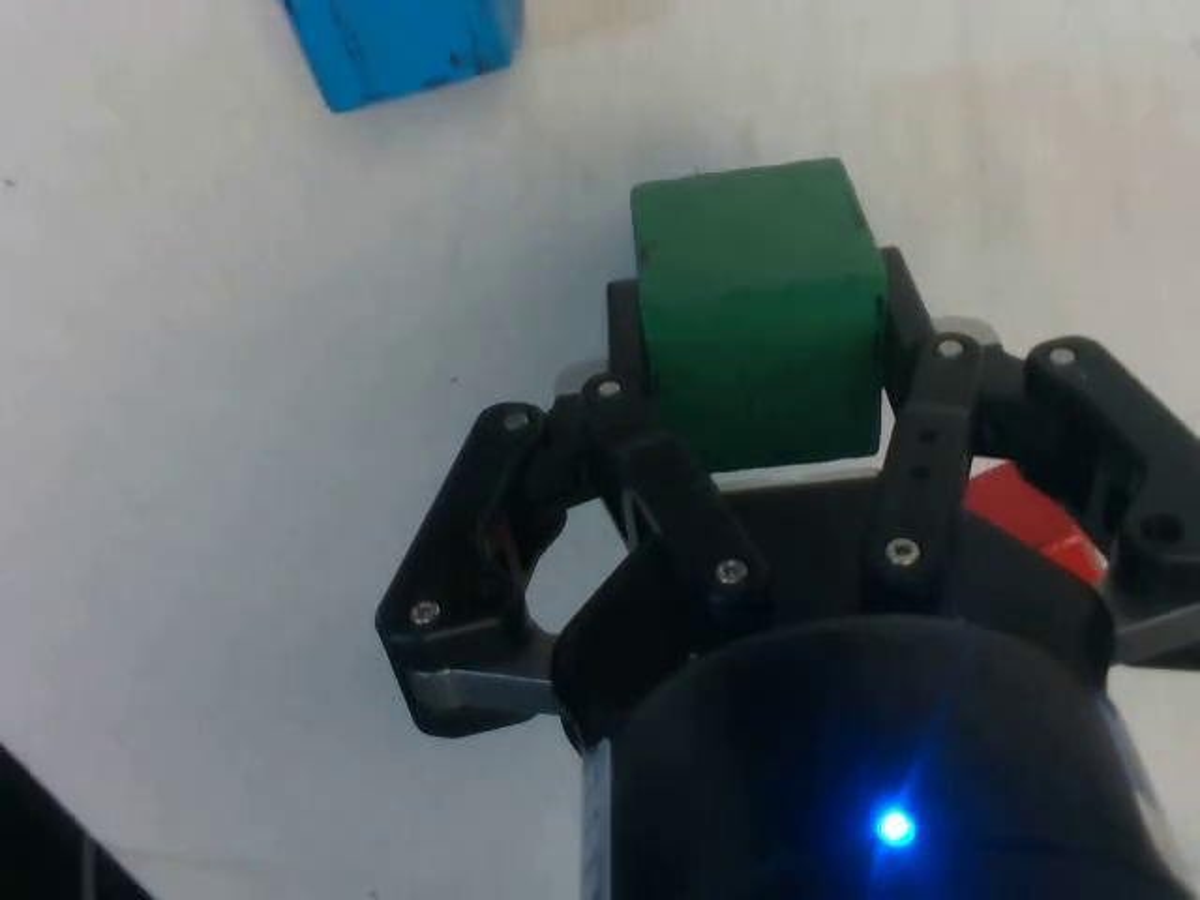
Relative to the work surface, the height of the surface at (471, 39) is five centimetres.
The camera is thirty-three centimetres above the work surface.
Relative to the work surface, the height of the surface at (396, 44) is five centimetres.
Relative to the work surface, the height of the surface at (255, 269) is zero centimetres.
